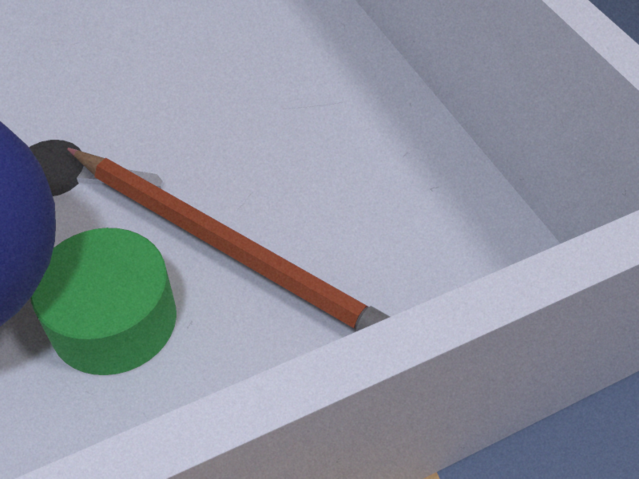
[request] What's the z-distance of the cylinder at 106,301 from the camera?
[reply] 0.227 meters
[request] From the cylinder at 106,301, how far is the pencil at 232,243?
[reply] 0.046 meters
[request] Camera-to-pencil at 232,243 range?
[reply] 0.254 meters
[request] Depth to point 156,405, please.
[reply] 0.232 meters
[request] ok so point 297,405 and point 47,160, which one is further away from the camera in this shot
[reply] Point 47,160
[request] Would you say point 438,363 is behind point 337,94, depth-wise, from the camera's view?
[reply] No
